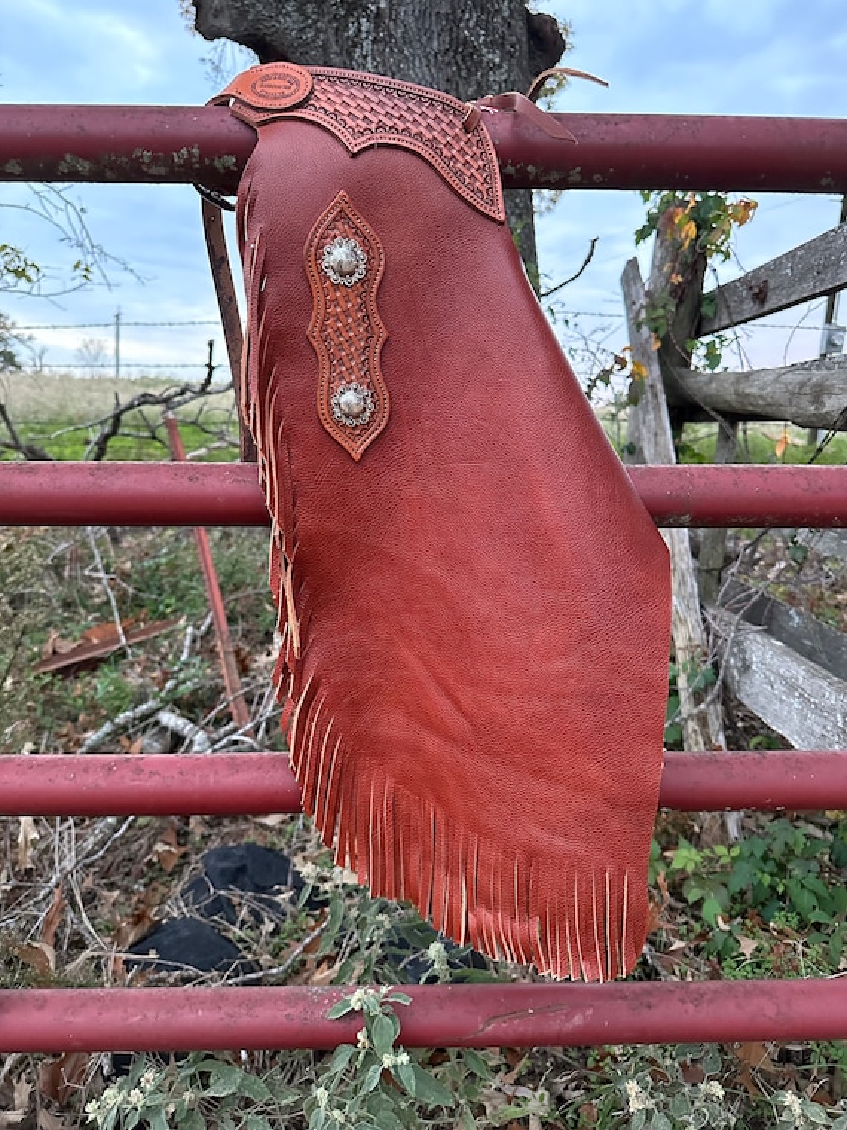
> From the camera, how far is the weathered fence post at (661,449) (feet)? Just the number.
5.4
